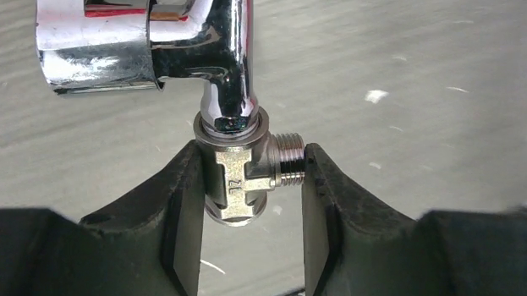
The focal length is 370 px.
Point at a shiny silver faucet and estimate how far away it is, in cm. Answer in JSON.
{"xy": [120, 42], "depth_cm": 9.3}
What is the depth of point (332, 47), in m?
0.199
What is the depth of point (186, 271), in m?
0.095
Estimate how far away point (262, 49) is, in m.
0.189
